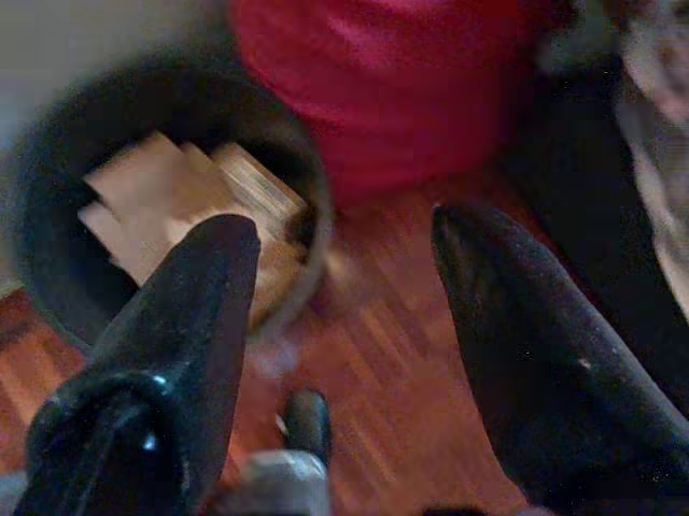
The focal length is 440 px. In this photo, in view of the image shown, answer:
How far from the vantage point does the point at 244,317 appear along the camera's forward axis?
0.086 meters

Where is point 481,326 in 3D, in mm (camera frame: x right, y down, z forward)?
(24, 13, 76)

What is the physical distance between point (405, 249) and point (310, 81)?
380 mm

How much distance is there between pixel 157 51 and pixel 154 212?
7.16 inches

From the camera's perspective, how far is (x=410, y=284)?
2.296ft

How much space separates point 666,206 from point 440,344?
0.354 m

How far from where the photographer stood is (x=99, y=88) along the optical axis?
0.425 m

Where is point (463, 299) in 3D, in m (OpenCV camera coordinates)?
(0.023, 0.009, 0.084)

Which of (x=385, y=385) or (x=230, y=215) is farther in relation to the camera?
(x=385, y=385)

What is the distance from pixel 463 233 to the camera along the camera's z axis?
0.083 meters

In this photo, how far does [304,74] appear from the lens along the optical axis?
14.98 inches

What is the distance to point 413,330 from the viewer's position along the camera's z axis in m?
0.686

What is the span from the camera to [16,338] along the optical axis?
0.668 m

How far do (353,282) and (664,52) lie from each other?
1.545ft

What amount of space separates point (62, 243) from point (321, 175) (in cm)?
27.7

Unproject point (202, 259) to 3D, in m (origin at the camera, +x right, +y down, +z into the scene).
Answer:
(-0.023, 0.001, 0.072)

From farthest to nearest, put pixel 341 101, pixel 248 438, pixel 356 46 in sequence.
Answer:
pixel 248 438, pixel 341 101, pixel 356 46

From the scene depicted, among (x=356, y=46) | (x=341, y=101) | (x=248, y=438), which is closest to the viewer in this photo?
(x=356, y=46)

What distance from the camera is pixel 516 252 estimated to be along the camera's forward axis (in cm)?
7.1

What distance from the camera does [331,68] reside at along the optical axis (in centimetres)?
36.9

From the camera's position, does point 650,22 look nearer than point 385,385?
Yes

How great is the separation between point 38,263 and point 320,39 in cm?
32.8

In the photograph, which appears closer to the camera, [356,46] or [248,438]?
[356,46]
